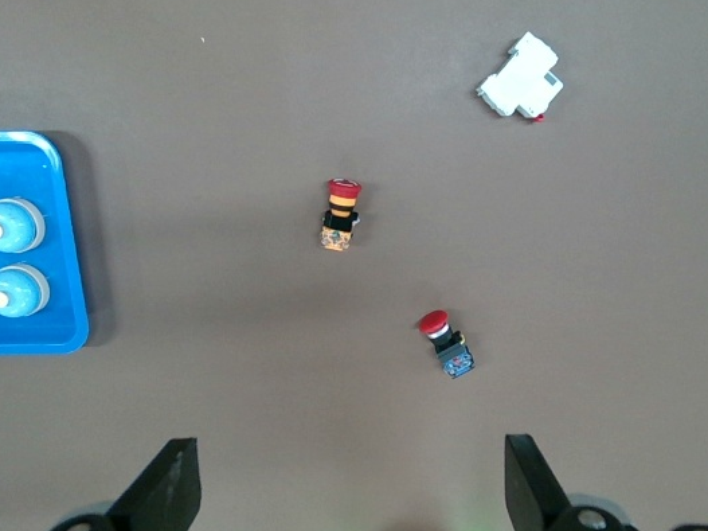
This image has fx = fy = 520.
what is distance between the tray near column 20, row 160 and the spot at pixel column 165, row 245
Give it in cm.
18.8 cm
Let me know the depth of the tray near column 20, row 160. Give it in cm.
61.9 cm
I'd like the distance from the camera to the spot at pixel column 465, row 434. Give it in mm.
675 mm
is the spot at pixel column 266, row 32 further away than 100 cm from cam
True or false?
false
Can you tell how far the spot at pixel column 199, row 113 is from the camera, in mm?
593 mm
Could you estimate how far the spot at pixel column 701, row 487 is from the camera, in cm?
67.2 cm
